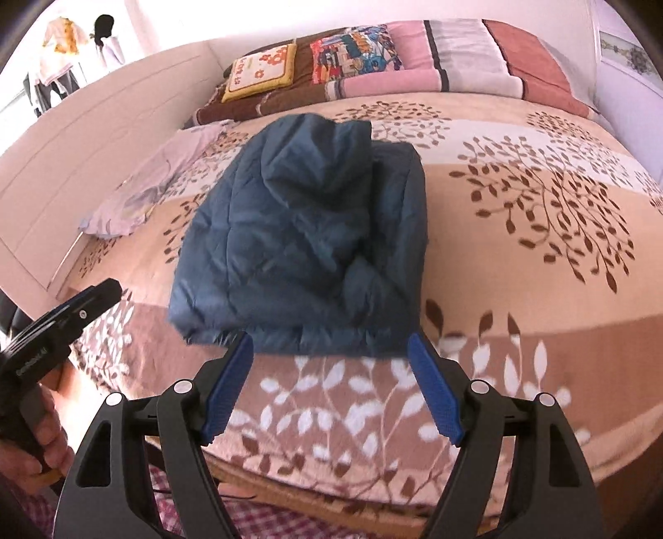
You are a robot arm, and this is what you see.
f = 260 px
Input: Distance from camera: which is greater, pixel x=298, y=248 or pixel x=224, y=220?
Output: It would be pixel x=224, y=220.
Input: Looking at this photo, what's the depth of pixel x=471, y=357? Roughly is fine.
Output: About 8 inches.
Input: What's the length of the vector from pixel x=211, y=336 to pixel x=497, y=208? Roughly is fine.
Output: Around 17 inches.
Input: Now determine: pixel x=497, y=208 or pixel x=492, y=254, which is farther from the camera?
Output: It's pixel x=497, y=208.
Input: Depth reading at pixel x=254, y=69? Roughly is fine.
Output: Somewhere near 36 inches.
